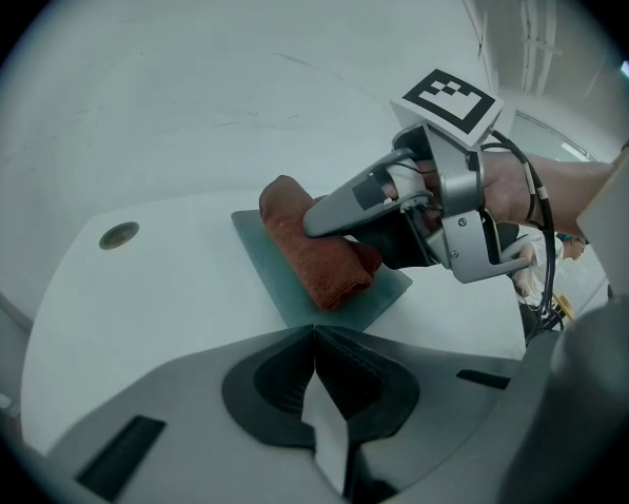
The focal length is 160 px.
Operator: distance camera point (398, 327)
In centimeters, please. Return JSON.
Robot: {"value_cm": 15.9}
Operator: How much is the distance from point (199, 249) to the rust-red cloth seen at (315, 252) (centimeters)? Return JSON.
Robot: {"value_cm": 15.6}
Operator: Need depth of the rust-red cloth seen at (315, 252) from the camera. In centimeters, please. Return JSON.
Robot: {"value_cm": 13.8}
Operator: Straight-line distance, point (374, 130) to point (244, 323) (centimeters)? Return JSON.
Robot: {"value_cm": 63.2}
Operator: Which of the two, point (451, 233) or point (199, 249), is further from the camera? Return JSON.
Robot: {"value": "point (199, 249)"}
Operator: depth from camera for point (374, 130)
In centimeters, please. Return JSON.
Robot: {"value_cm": 44.5}
Operator: Which is the far one, point (446, 202) or point (244, 323)? Return JSON.
Robot: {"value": "point (244, 323)"}
